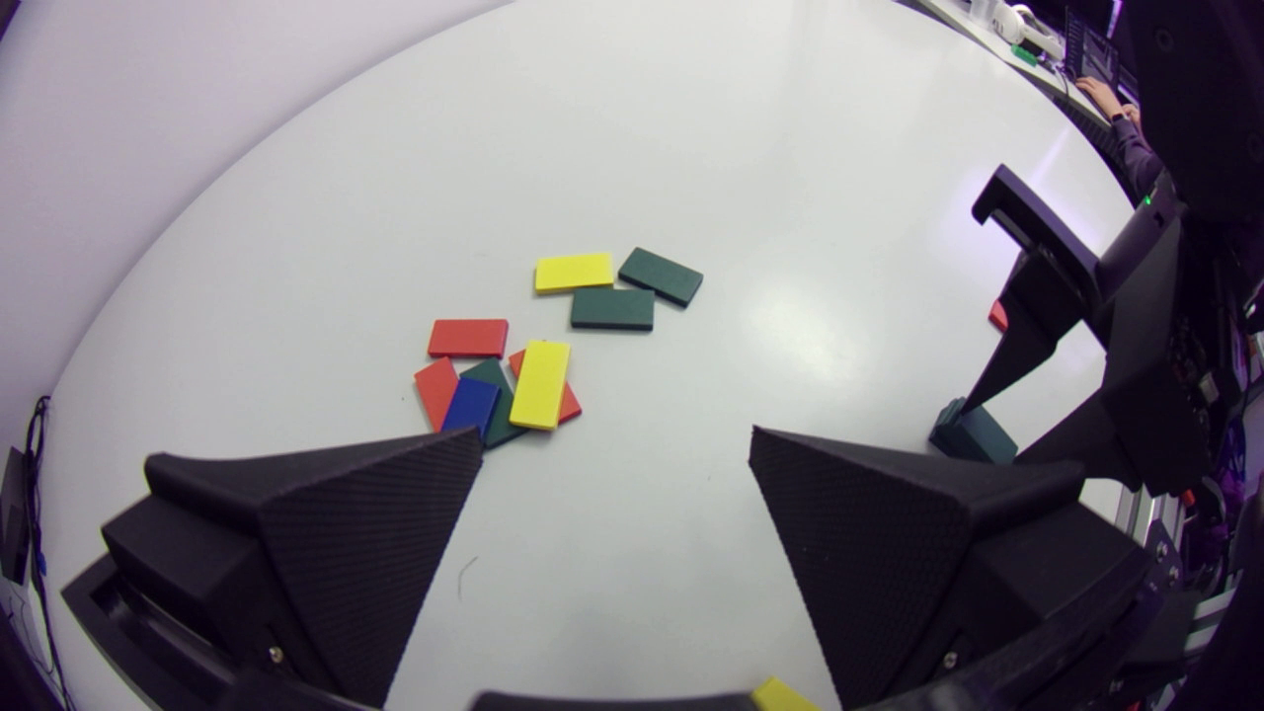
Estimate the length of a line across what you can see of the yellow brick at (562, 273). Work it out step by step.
Real size ≈ 4.2 cm
Edges: (535, 277), (611, 268)
Size in pixels = √((611 - 535)² + (277 - 268)²) = 77 px
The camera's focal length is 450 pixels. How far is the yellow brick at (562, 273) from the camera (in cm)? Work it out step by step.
Depth = focal length · real size / size in pixels = 450 · 4.2 / 77 = 24.5 cm
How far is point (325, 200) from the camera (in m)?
0.309
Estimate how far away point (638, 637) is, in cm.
15.1
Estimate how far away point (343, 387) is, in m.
0.218
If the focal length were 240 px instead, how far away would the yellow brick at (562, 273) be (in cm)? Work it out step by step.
Depth = focal length · real size / size in pixels = 240 · 4.2 / 77 = 13.1 cm
